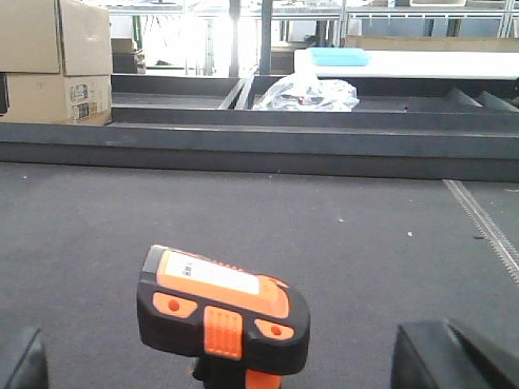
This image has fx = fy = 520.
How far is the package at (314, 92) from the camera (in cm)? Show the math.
Real size ≈ 27.6 cm
Edge pixels: (267, 91), (356, 93)
Apparent size = √((356 − 267)² + (93 − 91)²) = 89 px
Distance from the camera = focal length × real size ÷ apparent size = 520 × 27.6 ÷ 89 = 161.3 cm
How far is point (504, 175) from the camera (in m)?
0.866
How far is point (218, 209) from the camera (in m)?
0.804
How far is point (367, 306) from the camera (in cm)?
57.5
